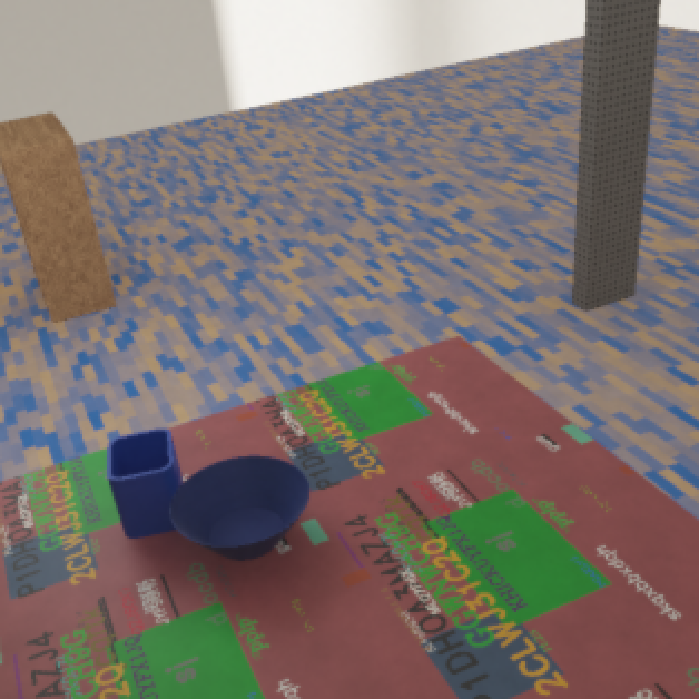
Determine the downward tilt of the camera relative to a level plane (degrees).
around 29°
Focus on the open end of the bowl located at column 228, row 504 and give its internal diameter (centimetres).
around 16 cm
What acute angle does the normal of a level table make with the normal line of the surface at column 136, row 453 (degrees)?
around 90°
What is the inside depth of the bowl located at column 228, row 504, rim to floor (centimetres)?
around 5 cm
